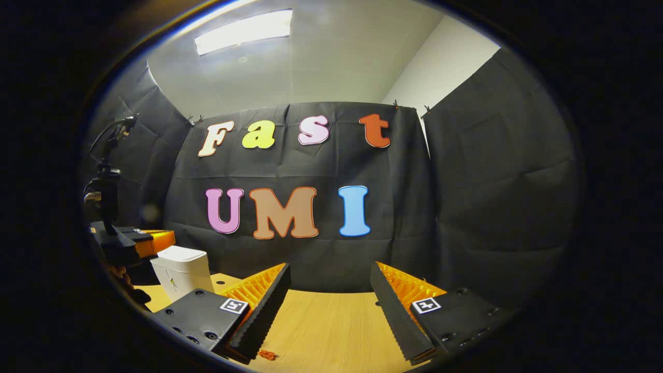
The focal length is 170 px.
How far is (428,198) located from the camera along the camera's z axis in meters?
0.84

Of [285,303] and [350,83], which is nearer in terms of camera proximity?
[285,303]

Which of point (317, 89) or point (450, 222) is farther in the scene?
point (317, 89)

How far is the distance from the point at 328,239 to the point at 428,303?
0.81 metres

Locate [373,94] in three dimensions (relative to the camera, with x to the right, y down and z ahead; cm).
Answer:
(71.4, -188.7, 204.3)

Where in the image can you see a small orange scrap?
(267, 355)

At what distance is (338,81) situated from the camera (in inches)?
71.41

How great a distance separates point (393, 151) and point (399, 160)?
0.257 feet

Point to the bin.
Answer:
(181,272)

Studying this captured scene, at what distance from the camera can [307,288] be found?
82.0 cm

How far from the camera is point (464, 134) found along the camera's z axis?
2.080ft

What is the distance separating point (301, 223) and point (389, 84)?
2.47m

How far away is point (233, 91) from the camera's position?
1.67m

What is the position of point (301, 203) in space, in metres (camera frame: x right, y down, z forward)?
(-0.136, 0.001, 0.899)

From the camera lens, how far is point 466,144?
2.066 feet

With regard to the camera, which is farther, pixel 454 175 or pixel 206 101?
pixel 206 101

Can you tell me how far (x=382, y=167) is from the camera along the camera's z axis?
35.86 inches

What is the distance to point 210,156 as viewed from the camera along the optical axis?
3.283 feet

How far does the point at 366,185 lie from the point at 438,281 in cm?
76.2
